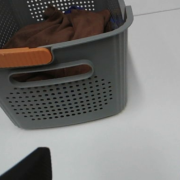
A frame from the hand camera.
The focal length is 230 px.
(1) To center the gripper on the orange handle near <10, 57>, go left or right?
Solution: Left, I think.
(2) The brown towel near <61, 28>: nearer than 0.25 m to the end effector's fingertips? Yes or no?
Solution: No
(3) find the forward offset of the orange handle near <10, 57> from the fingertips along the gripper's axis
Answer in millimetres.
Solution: About 204 mm.
